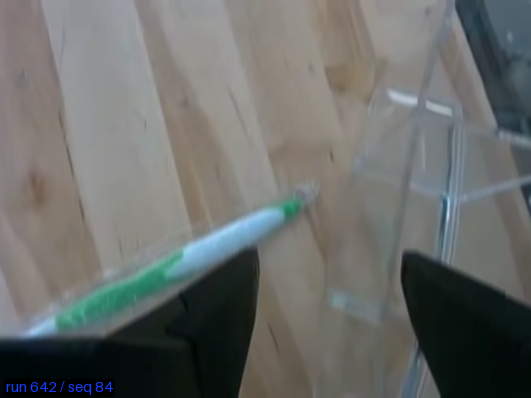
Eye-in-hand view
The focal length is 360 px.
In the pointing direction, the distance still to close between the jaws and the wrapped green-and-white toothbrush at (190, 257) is 5.2 centimetres.
